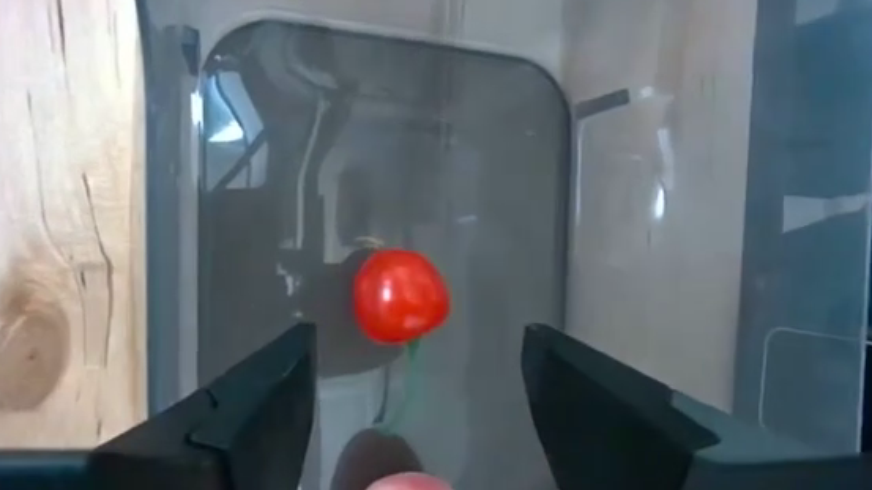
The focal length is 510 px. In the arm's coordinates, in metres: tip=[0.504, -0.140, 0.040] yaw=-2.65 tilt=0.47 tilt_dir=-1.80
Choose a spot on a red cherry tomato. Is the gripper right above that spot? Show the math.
Red cherry tomato: pixel (402, 295)
Going straight down, the gripper lands at: (385, 332)
Gap right in the image ≈ 0.004 m
Gap up in the image ≈ 0.009 m
Image right, in the arm's axes = (cos(yaw), sin(yaw)) = (cos(-2.65), sin(-2.65)) = (-0.882, -0.472)
Image up, in the arm's axes = (-sin(yaw), cos(yaw)) = (0.472, -0.882)
Move = gap right × image right + gap up × image up = 0.004 × (-0.882, -0.472) + 0.009 × (0.472, -0.882) = (0.001, -0.010) m
Target = tip + move = (0.504, -0.140) + (0.001, -0.010) = (0.505, -0.150) m
Length of the move = √(0.001² + (-0.010)²) = 0.010 m
Lined up (within 0.02 m)? 0.010 < 0.02, so yes
